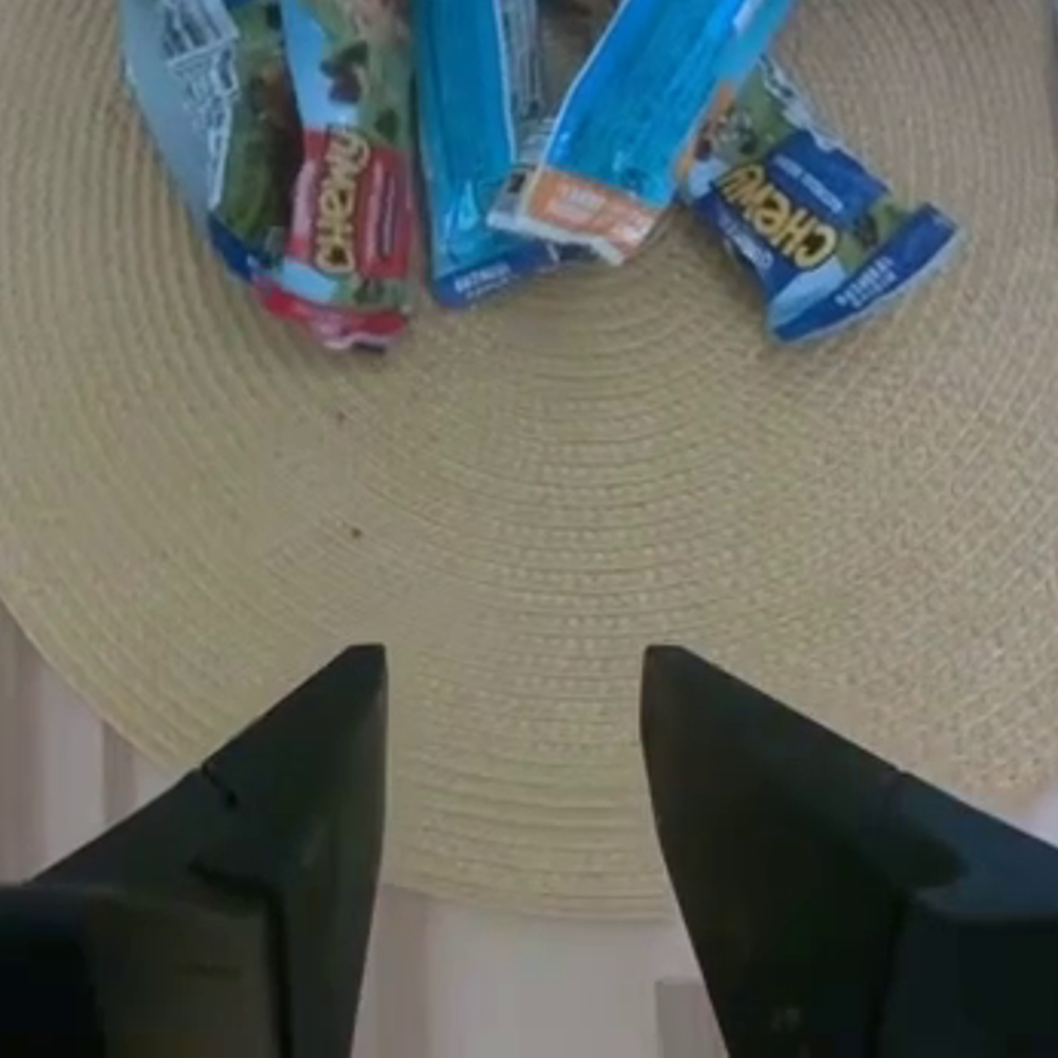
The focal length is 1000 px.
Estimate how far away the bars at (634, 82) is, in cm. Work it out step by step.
Physical size ≈ 3.0 cm
Opposite edges: (587, 53), (704, 125)
Size in the image = sqrt((704 - 587)^2 + (125 - 53)^2) = 137 px
Distance from the camera = focal length * physical size / size in the image = 1000 * 3.0 / 137 = 21.9 cm
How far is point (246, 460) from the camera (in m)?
0.257
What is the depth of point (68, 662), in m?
0.256
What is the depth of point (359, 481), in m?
0.252
